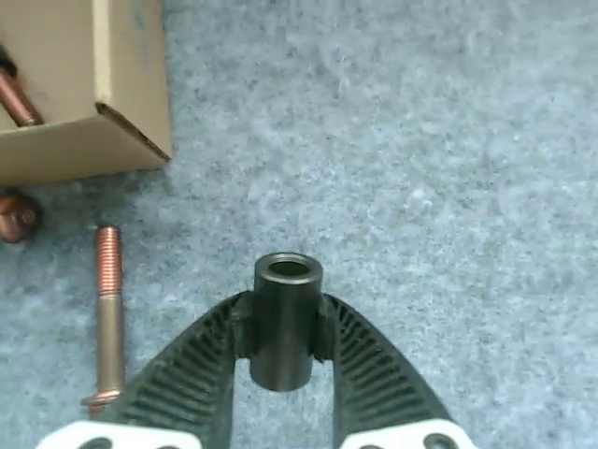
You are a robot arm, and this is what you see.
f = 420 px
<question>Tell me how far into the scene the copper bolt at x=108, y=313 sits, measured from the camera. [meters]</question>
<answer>0.165</answer>
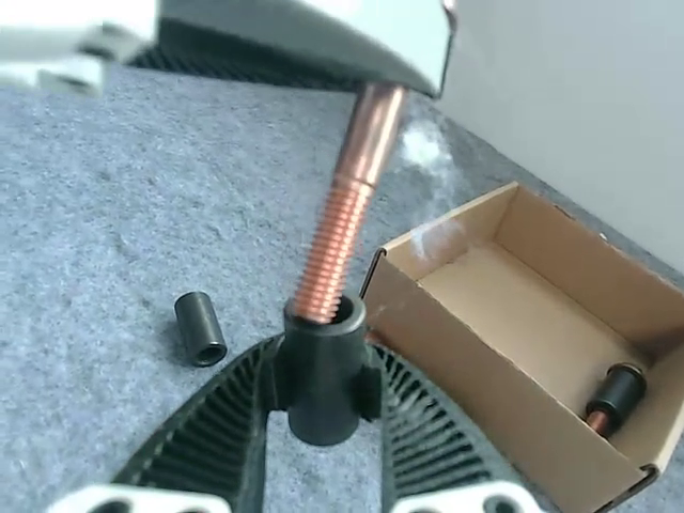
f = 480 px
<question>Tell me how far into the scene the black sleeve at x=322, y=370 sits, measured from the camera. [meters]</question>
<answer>0.107</answer>
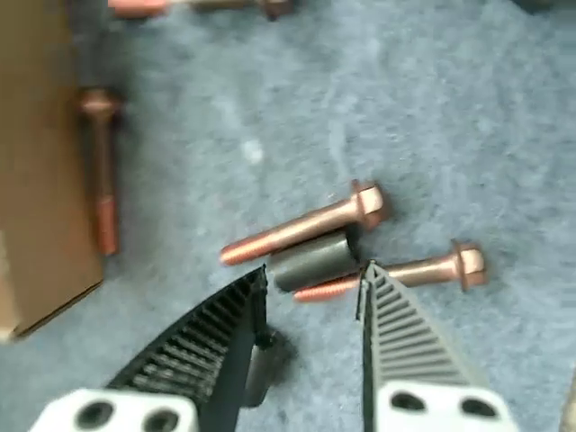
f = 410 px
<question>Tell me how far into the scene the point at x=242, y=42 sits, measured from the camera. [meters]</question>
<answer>0.155</answer>
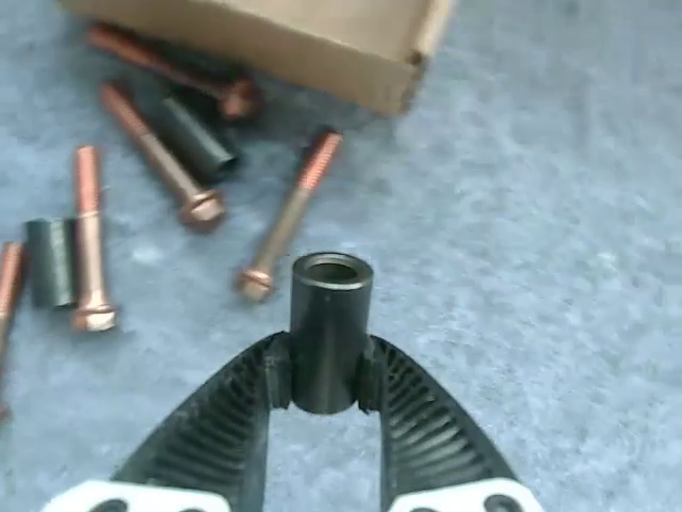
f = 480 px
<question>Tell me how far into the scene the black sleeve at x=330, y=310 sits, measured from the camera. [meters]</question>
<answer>0.107</answer>
